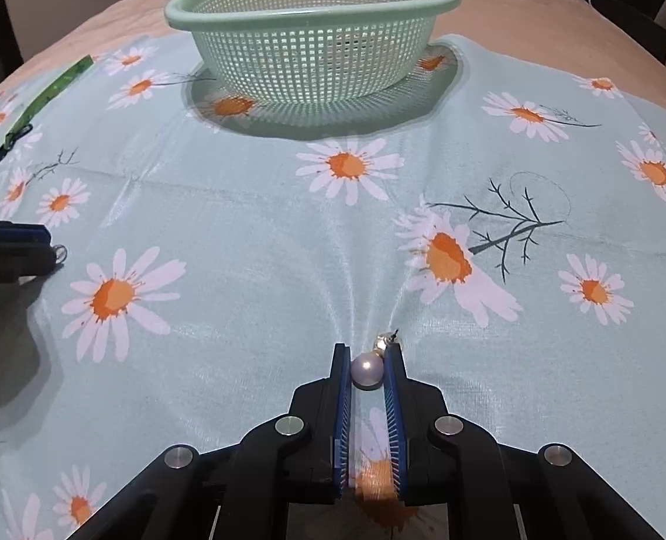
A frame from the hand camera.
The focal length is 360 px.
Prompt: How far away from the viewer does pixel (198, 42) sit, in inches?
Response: Approximately 7 in

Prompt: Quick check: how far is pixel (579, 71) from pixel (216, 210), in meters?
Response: Approximately 0.37 m

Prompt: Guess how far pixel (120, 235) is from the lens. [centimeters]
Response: Approximately 16 cm

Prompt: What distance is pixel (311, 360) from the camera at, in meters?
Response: Approximately 0.12 m

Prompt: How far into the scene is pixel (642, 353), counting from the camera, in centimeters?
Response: Approximately 11 cm

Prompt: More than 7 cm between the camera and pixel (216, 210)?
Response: Yes

